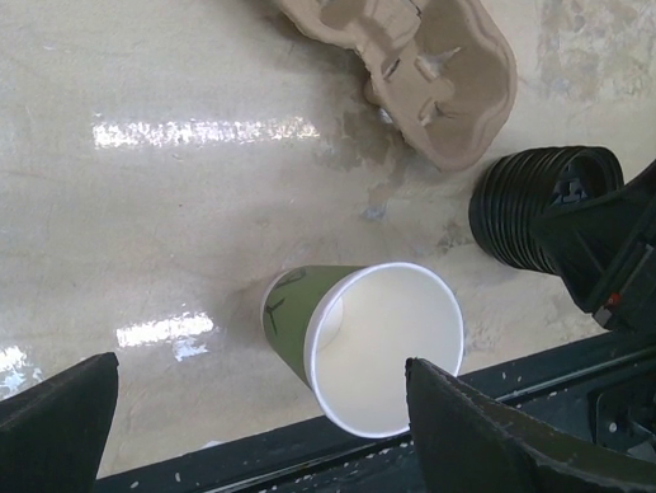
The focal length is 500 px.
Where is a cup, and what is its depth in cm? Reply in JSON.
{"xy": [345, 327], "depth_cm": 34.7}
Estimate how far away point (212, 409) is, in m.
0.326
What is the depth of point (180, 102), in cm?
29.3
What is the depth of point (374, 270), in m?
0.231
